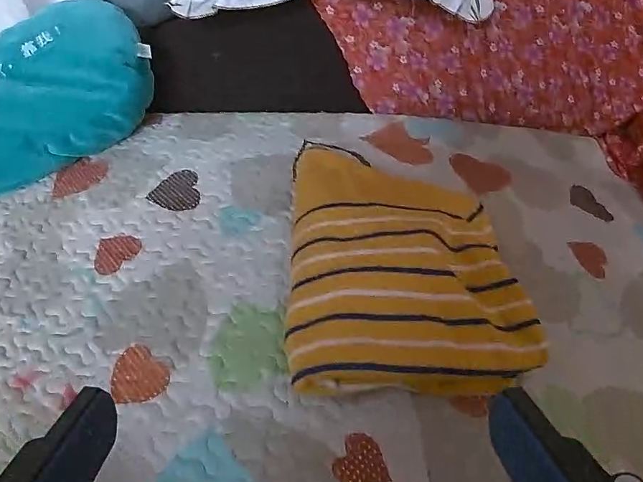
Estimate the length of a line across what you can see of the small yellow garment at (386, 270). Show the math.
True size ≈ 18.7 cm
Opposite edges: (291, 269), (510, 272)
Apparent size = √((510 − 291)² + (272 − 269)²) = 219 px
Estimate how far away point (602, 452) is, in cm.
28.3
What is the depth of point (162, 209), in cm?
50.9
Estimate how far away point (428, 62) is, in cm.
60.1
